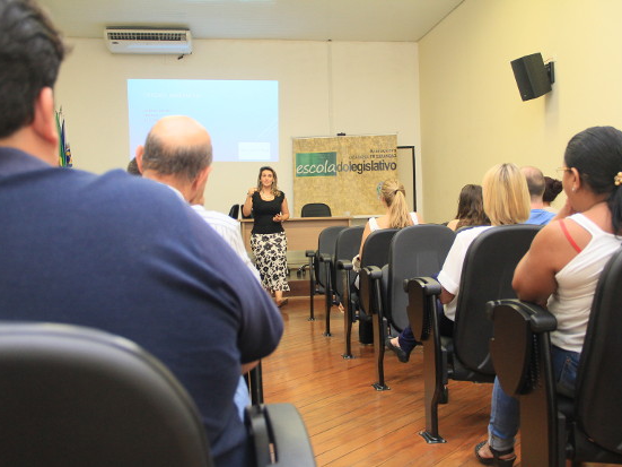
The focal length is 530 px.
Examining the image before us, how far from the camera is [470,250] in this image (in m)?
1.88

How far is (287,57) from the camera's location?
7969mm

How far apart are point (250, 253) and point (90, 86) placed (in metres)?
3.31

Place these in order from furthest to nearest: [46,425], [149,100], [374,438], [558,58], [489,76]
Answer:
[149,100] > [489,76] > [558,58] > [374,438] > [46,425]

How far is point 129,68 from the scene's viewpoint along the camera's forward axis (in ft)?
25.1

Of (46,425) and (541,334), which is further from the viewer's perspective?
(541,334)

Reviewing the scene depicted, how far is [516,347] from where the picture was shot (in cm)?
141

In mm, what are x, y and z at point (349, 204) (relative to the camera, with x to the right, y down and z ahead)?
(571, -436, 7889)

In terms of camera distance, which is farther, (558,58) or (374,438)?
(558,58)

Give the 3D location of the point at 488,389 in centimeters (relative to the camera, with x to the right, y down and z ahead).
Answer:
(99, 87, 295)

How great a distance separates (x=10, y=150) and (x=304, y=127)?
7532 mm

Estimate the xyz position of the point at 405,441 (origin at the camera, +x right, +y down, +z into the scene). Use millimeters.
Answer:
(412, 901, 2302)

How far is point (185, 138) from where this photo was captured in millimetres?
1438

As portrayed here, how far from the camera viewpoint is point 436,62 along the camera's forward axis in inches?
300

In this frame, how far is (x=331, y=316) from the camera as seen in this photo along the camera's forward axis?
5.42m

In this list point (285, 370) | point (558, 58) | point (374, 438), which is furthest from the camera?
point (558, 58)

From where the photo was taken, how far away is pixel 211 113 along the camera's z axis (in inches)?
306

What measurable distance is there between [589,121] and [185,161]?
4.15 m

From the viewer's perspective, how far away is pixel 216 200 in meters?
7.88

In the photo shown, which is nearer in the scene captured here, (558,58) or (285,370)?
(285,370)

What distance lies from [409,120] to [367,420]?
21.1ft

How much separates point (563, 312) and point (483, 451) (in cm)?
92

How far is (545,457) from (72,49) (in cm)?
133
